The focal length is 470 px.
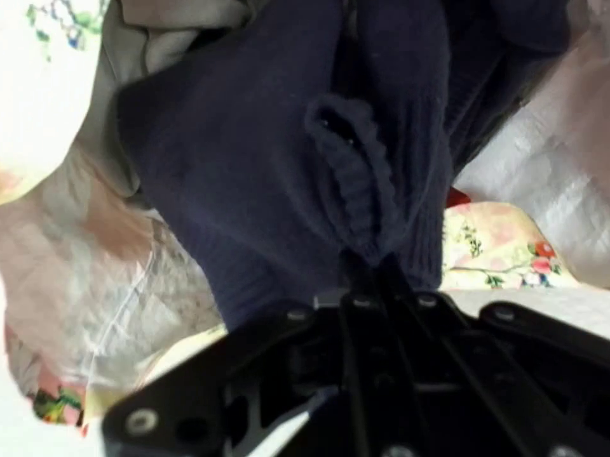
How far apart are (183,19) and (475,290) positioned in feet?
1.054

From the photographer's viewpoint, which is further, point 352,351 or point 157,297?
point 157,297

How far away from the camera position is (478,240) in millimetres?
380

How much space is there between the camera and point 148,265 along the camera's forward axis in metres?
0.382

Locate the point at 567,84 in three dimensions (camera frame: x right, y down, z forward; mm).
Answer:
(219, -121, 404)

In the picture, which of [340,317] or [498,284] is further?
[498,284]

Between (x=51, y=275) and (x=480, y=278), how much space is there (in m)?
0.322

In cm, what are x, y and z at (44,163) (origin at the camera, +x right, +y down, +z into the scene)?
(-12.7, -3.2, 22.1)

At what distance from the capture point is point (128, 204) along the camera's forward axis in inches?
15.26

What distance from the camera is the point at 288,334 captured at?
0.112 meters

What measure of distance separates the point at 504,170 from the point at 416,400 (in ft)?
1.234

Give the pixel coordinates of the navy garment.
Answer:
(283,178)

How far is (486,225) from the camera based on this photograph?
1.262 feet

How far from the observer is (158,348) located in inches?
14.54

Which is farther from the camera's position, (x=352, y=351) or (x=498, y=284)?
(x=498, y=284)

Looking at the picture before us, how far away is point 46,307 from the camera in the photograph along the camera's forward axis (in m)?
0.298

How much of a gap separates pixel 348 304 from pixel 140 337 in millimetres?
281

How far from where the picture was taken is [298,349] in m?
0.118
